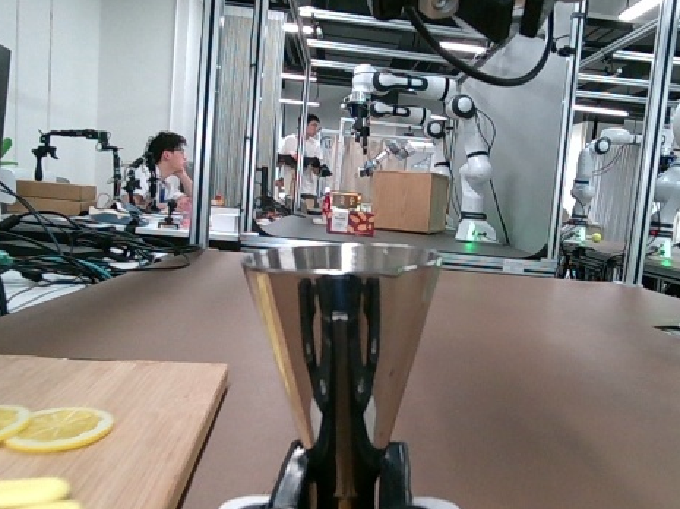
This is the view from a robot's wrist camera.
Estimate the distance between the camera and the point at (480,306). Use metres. 1.002 meters
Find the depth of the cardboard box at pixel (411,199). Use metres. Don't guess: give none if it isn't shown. 3.063 meters
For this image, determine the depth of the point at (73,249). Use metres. 1.122 meters
